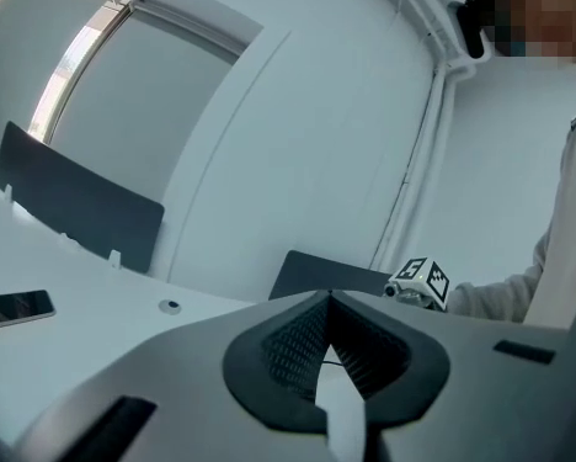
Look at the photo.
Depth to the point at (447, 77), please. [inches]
It's 32.5 in away.
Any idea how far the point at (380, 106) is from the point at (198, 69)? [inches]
Around 37.5 in, point to point.
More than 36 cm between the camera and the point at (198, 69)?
yes
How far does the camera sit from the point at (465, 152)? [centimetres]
It's 77.9 cm away.
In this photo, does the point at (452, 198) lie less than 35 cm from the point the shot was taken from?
no
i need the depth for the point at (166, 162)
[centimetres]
About 68.7 cm from the camera.
